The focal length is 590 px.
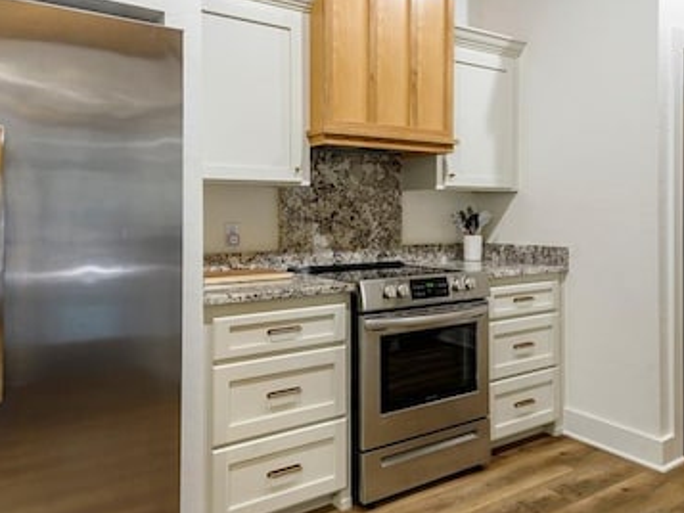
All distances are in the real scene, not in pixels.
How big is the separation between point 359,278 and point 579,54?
1806 millimetres

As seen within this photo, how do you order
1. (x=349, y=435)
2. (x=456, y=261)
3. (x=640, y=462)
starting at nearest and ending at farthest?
(x=349, y=435) → (x=640, y=462) → (x=456, y=261)

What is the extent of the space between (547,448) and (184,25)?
2721mm

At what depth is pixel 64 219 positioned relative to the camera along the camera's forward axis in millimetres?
1580

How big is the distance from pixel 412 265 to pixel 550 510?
1375 mm

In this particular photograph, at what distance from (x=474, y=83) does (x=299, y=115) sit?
1179mm

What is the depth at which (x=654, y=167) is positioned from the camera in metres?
2.84

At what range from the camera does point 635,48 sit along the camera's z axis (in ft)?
9.39

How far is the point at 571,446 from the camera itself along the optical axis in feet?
10.6

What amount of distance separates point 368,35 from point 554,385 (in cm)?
214

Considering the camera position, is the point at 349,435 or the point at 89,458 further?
the point at 349,435

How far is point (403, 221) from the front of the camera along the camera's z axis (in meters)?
3.52

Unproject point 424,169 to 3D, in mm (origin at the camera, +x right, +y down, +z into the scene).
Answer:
(468, -504, 3307)

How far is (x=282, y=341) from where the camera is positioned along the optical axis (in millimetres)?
2315

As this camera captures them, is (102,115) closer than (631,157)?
Yes

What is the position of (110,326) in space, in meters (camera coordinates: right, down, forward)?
(-0.66, 0.19, 1.67)

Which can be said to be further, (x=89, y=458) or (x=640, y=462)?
(x=640, y=462)

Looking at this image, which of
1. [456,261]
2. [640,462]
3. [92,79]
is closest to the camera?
[92,79]

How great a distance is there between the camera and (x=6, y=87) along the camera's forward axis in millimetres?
1472

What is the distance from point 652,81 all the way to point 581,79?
403 millimetres

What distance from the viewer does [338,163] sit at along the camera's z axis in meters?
3.23

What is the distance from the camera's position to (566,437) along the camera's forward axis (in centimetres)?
335

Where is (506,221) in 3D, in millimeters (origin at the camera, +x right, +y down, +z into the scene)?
(1014, -229, 3619)
